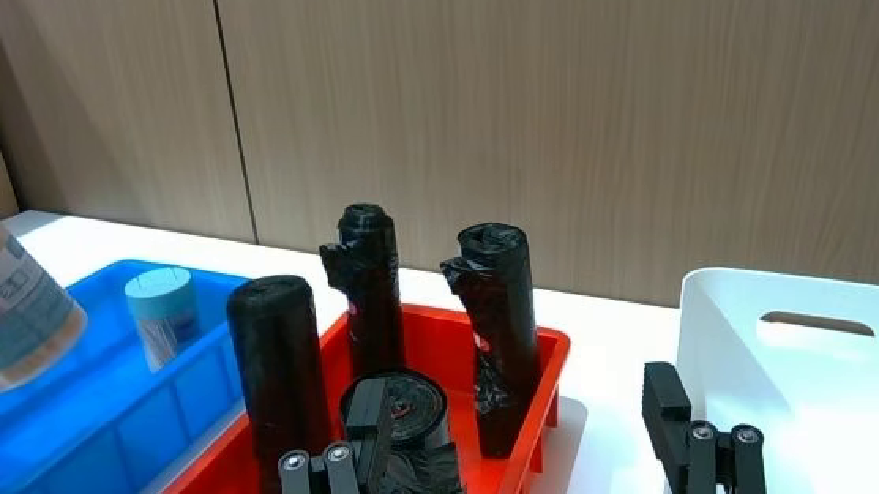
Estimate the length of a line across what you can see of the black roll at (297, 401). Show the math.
Physical size ≈ 4.2 cm
Edges: (247, 409), (325, 398)
Apparent size = √((325 − 247)² + (409 − 398)²) = 79 px
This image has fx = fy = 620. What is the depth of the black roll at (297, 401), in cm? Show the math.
Depth = focal length × physical size / apparent size = 620 × 4.2 / 79 = 33.0 cm
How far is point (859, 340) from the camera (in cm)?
44.3
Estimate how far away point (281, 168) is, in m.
0.722
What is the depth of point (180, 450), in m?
0.444
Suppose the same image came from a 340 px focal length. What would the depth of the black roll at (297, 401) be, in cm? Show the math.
Depth = focal length × physical size / apparent size = 340 × 4.2 / 79 = 18.1 cm
